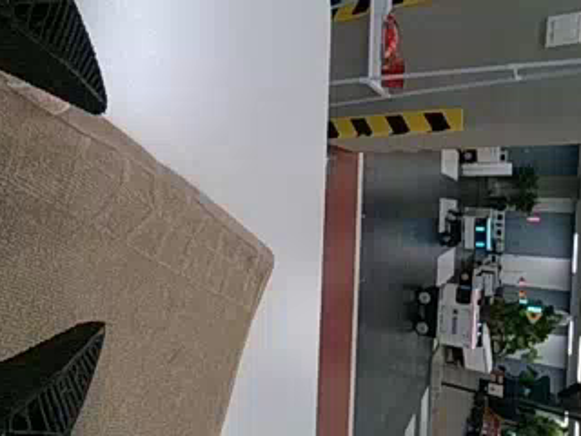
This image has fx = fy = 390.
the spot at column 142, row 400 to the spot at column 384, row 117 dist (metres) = 1.97
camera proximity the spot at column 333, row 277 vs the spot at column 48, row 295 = spot at column 48, row 295
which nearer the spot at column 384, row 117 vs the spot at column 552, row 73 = spot at column 552, row 73
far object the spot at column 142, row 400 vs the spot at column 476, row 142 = spot at column 476, row 142
